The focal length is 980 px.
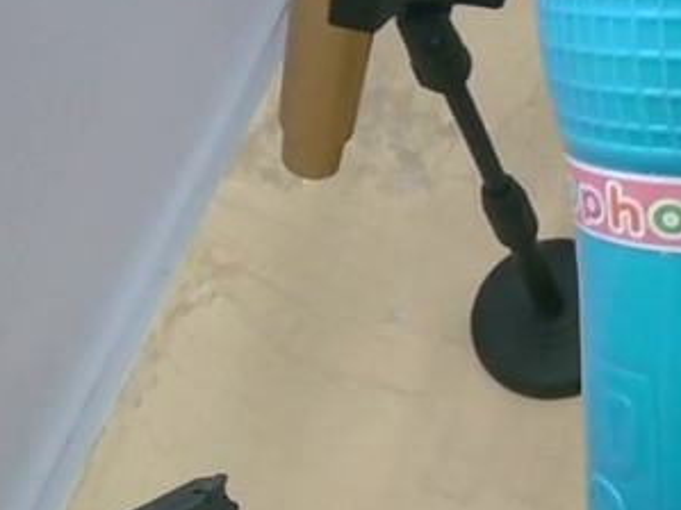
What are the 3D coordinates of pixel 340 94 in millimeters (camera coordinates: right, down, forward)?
(2, -61, 395)

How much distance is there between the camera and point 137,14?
749 mm

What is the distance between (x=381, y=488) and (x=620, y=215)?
51.6 cm

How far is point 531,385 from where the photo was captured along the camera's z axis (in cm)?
58.9

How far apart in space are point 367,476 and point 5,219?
0.276 meters

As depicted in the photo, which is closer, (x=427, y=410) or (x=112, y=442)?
(x=427, y=410)

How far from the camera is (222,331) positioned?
2.340 ft

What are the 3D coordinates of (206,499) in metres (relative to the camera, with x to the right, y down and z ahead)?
(-0.018, 0.033, 0.138)

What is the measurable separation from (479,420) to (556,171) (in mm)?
188

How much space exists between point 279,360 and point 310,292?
0.175 ft

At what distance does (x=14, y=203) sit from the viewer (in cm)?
67.7

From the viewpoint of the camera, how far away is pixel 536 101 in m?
0.714

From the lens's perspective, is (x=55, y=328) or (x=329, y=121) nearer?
(x=329, y=121)

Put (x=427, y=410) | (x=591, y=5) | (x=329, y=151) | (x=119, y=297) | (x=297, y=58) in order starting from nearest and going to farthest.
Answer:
(x=591, y=5)
(x=297, y=58)
(x=329, y=151)
(x=427, y=410)
(x=119, y=297)

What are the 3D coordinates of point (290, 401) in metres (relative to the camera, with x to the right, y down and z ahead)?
(-0.031, 0.097, 0.662)

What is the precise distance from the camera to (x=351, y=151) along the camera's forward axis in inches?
29.73

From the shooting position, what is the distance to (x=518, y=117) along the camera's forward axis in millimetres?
712

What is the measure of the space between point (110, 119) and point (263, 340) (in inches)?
7.35

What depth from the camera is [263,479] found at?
0.639 metres

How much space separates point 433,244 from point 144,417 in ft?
0.744

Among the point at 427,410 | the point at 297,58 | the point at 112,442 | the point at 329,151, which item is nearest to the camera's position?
the point at 297,58

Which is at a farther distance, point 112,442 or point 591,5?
point 112,442

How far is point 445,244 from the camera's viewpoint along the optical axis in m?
0.679
